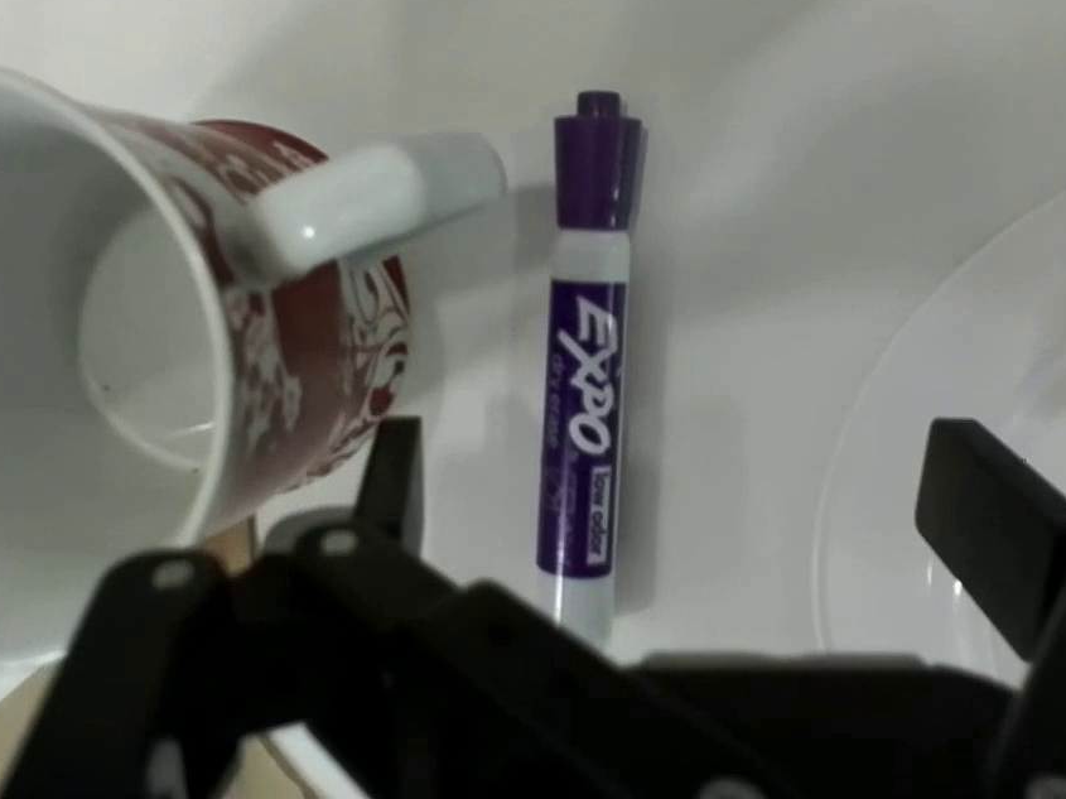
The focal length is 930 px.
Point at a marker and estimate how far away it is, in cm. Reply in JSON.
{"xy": [597, 134], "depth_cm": 19.4}
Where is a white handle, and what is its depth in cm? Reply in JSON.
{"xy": [339, 213], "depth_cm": 12.8}
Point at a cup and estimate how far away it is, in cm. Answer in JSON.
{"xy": [48, 314], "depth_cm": 21.1}
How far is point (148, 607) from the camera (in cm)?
10.2
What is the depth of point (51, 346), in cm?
21.4
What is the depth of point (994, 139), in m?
0.192
